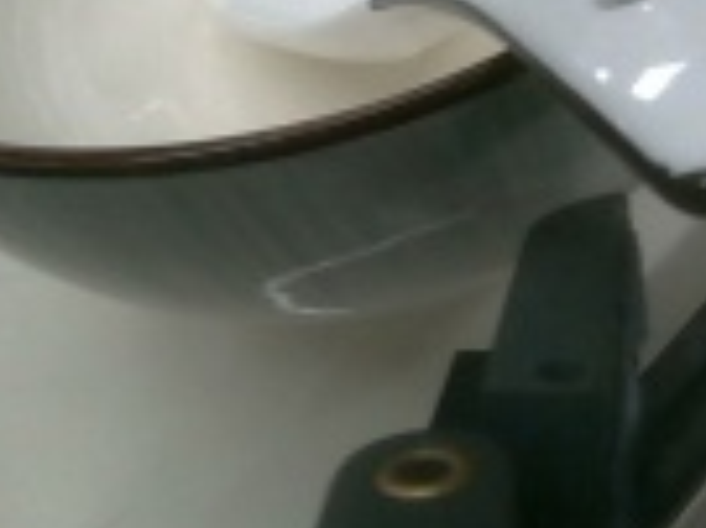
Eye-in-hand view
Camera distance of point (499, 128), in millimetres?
95mm
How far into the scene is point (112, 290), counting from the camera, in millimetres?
122mm
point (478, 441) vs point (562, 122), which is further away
point (562, 122)
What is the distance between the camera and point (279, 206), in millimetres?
99mm
